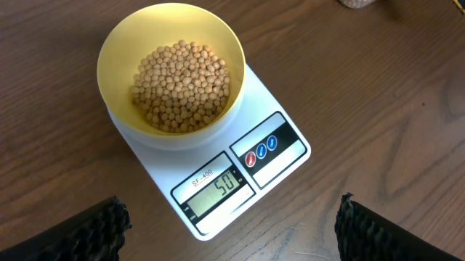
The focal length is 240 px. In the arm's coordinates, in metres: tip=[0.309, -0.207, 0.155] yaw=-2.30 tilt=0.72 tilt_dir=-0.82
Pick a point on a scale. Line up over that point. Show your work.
Scale: at (255, 109)
Where the gripper would land: (221, 202)
Error right in the picture: about 0.033 m
Error up in the picture: about 0.095 m
Picture right, in the arm's axes = (cos(yaw), sin(yaw)) = (cos(-2.30), sin(-2.30)) = (-0.666, -0.746)
Picture up, in the arm's axes = (-sin(yaw), cos(yaw)) = (0.746, -0.666)
Move = error right * picture right + error up * picture up = 0.033 * (-0.666, -0.746) + 0.095 * (0.746, -0.666) = (0.049, -0.088) m
New position = tip + move = (0.309, -0.207) + (0.049, -0.088) = (0.358, -0.295) m
Distance to move = sqrt(0.049^2 + (-0.088)^2) = 0.101 m
Lined up already (within 0.02 m)? 0.101 >= 0.02, so no
